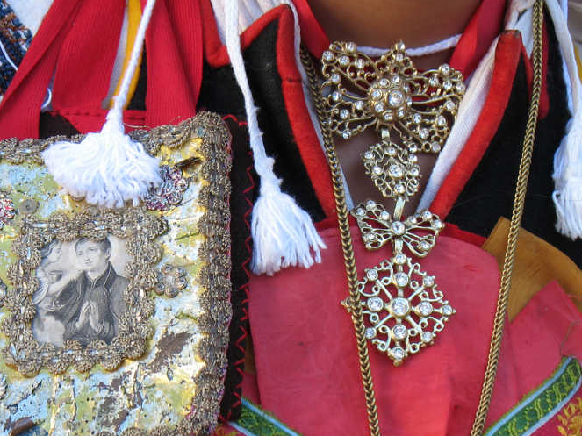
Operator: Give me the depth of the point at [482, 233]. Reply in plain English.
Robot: Its depth is about 67.5 centimeters.
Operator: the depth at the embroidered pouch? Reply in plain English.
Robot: Maybe 60.3 centimeters.
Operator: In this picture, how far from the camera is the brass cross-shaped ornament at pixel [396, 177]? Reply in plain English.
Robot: I'd say 66.6 centimeters.
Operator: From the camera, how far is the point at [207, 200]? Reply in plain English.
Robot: About 61.3 centimeters from the camera.
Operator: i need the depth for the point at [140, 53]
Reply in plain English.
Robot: Looks like 66.1 centimeters.
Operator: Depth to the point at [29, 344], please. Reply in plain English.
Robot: The camera is 59.7 centimeters from the point at [29, 344].
